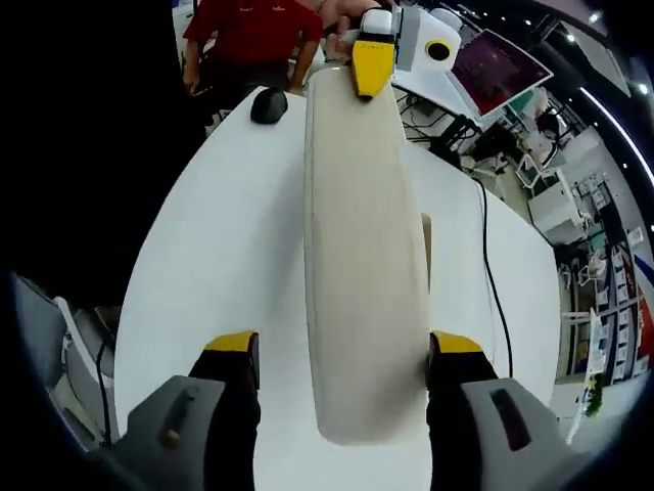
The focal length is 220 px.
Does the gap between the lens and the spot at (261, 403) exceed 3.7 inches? yep
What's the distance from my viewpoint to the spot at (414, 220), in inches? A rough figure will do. 4 inches
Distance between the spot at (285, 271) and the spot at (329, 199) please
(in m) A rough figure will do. 0.17 metres
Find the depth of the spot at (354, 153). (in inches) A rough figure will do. 4 inches
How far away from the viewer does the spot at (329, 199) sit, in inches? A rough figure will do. 4 inches
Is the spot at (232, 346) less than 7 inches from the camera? yep
